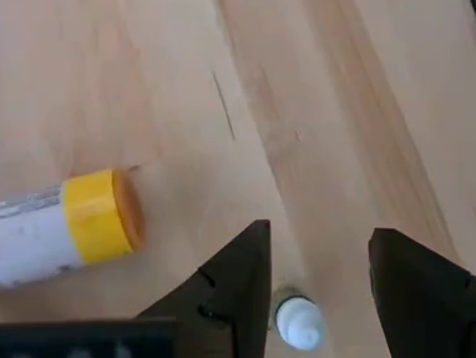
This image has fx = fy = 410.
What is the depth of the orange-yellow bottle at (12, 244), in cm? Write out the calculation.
Real span ≈ 3.0 cm
Opposite edges: (1, 202), (22, 283)
Span in pixels = sqrt((22 - 1)^2 + (283 - 202)^2) = 84 px
Depth = focal length * real span / span in pixels = 410 * 3.0 / 84 = 14.6 cm
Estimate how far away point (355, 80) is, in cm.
20.9
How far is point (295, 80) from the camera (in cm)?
20.2
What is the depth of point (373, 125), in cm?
20.8
